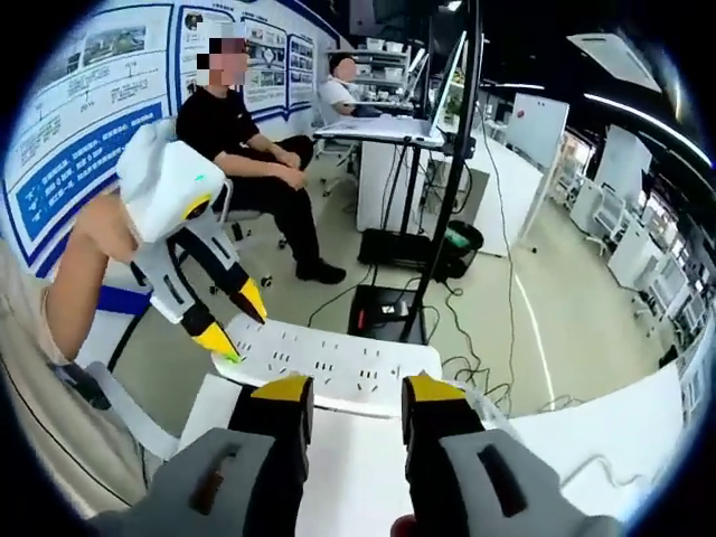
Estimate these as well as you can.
### Checking: how far is the power strip seen at (336,364) from my camera right now in mm? Digits only.
206

### What's the distance from my viewpoint to point (276,231) in mm? Digits only.
1649

### Find the depth of point (281,368). I need it in mm. Digits only.
196

### Determine whether point (486,262) or point (285,93) is closer to the camera.
point (486,262)

### depth from camera for point (387,465)
I need it in mm. Digits only.
148

### Estimate how far from the lens point (228,234) is. I need it in mm. Digits only.
1570

### What distance is there between the power strip seen at (336,364) and point (281,368) in mm? Digits only.
51

